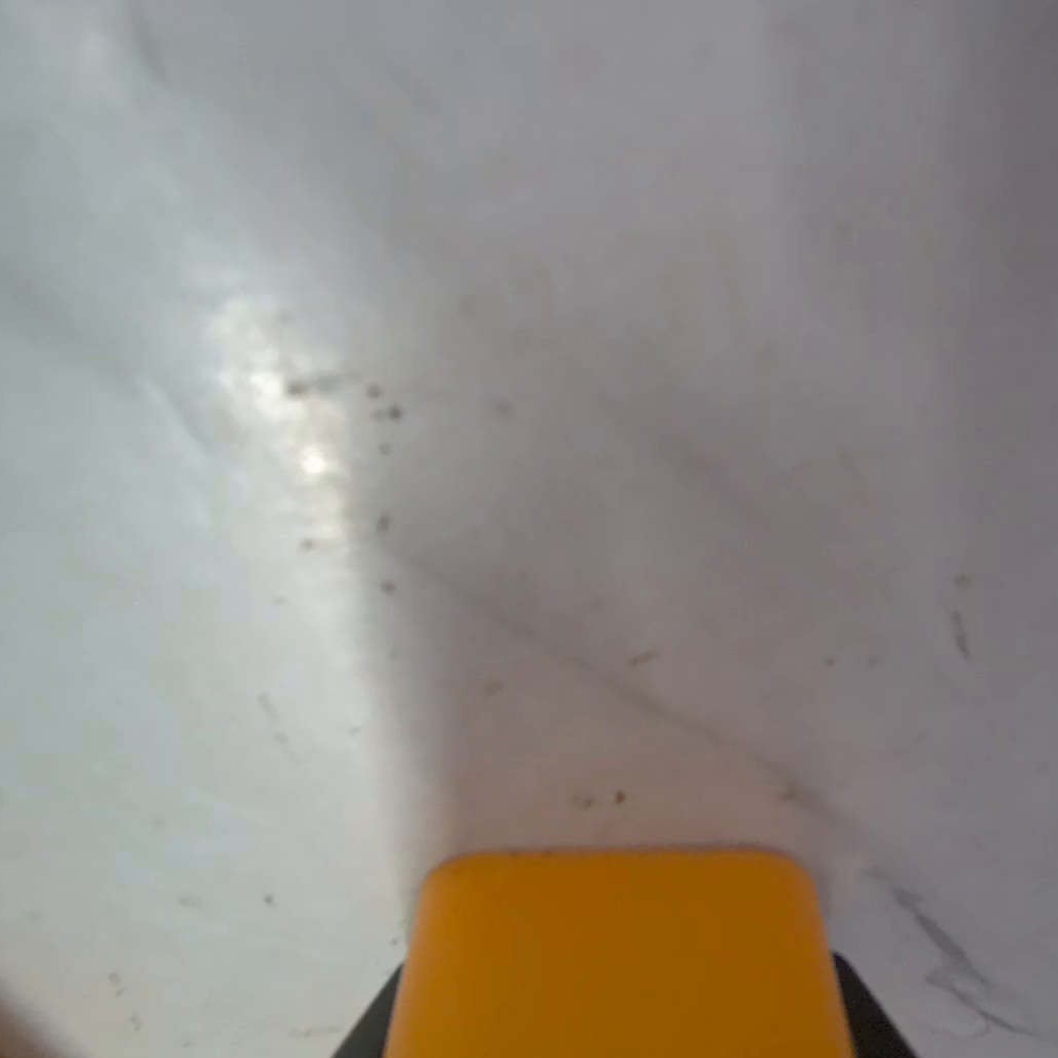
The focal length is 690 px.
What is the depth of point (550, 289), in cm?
4.5
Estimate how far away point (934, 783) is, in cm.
7.4
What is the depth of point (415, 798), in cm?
7.4
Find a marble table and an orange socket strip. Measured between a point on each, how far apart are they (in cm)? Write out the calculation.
Marble table: pixel (1038, 533), depth ≈ 5.6 cm
Orange socket strip: pixel (614, 999), depth ≈ 7.0 cm
Offset in the image plane ≈ 5.5 cm
Depth offset = 7.0 - 5.6 = 1.4 cm
Total distance = √(offset in the image plane² + depth offset²) = √(5.5² + 1.4²) = 5.7 cm
